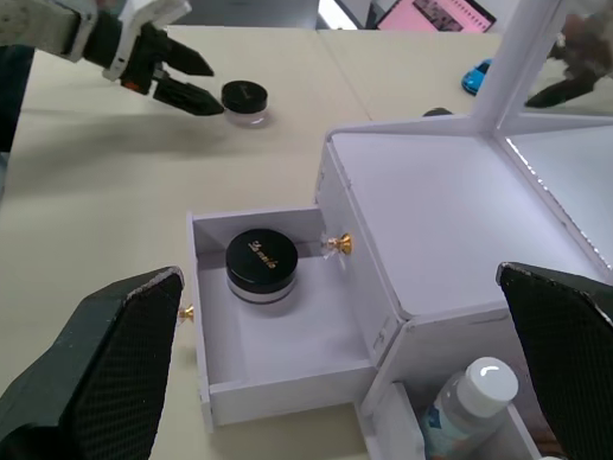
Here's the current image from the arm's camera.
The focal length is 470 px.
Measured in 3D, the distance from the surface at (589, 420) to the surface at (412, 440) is 18.7 cm.
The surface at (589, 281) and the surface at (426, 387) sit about 20.6 cm from each other.
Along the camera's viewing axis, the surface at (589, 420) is 7.3 cm out.
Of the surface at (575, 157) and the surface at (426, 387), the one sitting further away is the surface at (575, 157).
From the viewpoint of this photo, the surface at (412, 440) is 24.2 cm away.
